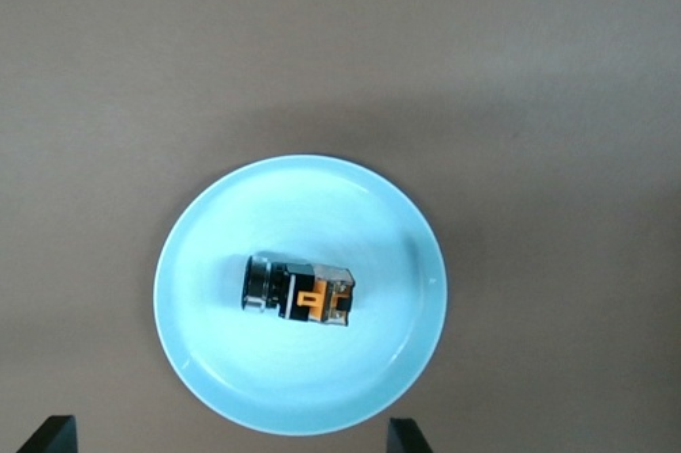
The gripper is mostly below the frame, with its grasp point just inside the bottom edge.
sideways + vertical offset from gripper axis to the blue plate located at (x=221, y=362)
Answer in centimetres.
1.9 cm left, then 3.3 cm down
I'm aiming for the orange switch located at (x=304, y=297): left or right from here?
Right
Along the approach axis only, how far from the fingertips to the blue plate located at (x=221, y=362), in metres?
0.190 m
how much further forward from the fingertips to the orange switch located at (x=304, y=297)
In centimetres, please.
15.2 cm
